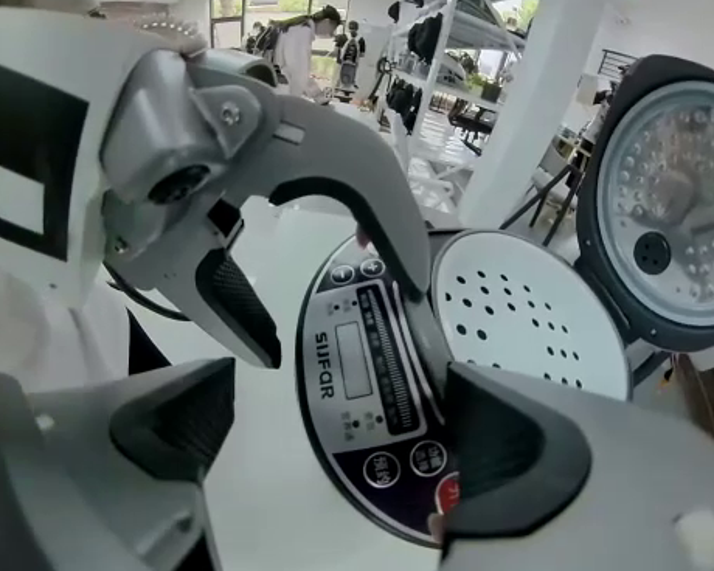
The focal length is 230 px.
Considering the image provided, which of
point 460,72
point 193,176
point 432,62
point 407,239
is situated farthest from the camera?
point 460,72

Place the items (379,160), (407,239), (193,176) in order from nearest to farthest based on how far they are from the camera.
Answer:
1. (193,176)
2. (379,160)
3. (407,239)

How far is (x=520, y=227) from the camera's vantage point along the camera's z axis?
65.57 inches

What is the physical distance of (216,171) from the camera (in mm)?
71

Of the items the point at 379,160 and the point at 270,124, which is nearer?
the point at 270,124

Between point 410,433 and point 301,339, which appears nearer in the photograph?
point 410,433

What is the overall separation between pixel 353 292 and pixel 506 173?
1.393 metres

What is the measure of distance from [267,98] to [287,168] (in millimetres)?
28

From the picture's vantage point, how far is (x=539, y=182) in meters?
1.156

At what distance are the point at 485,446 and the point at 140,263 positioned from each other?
157mm

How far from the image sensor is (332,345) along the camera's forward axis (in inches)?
4.95

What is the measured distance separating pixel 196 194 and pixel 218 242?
25 millimetres

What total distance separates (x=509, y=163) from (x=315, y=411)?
56.66 inches

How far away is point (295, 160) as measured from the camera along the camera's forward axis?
0.082m

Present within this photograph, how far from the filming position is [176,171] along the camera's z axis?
0.057 meters

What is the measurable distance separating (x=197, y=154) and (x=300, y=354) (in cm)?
10.7

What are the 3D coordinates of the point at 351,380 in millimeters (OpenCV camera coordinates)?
(-2, 48, 114)

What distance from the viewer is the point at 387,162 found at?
9.3 centimetres

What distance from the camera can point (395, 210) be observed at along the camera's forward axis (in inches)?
4.11

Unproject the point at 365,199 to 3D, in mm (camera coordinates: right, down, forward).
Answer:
(4, -38, 98)

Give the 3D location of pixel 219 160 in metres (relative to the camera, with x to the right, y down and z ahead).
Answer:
(-0.050, -0.044, 0.068)

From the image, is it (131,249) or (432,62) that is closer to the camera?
(131,249)

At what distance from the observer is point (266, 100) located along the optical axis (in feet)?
0.213
